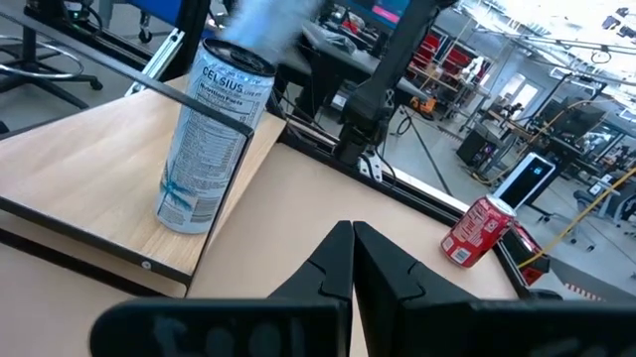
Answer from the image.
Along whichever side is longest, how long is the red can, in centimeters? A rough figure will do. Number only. 12
